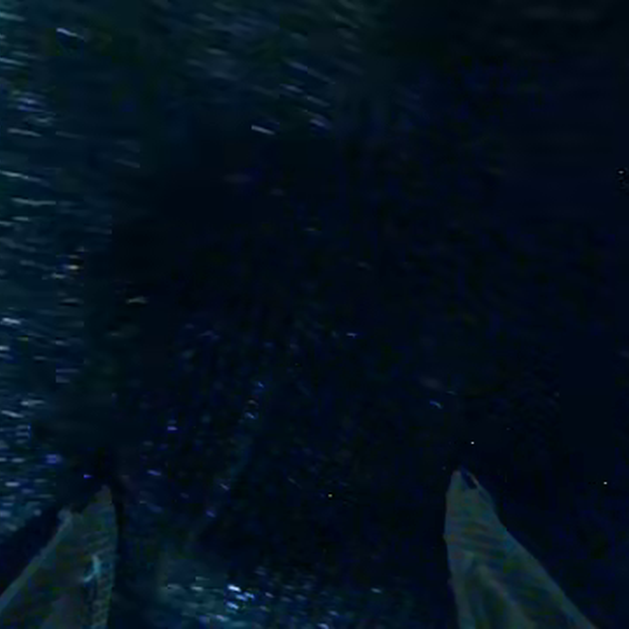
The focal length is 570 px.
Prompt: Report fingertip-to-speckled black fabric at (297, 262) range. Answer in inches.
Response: 1.7

